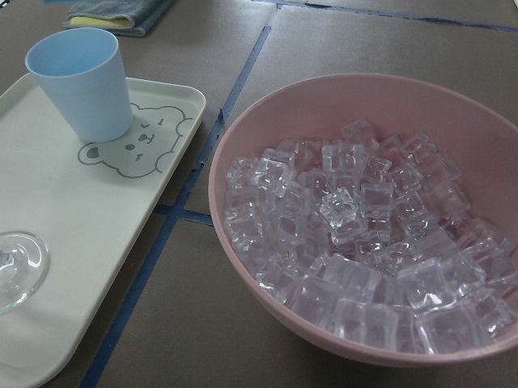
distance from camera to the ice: 250 mm.
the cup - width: 72 mm.
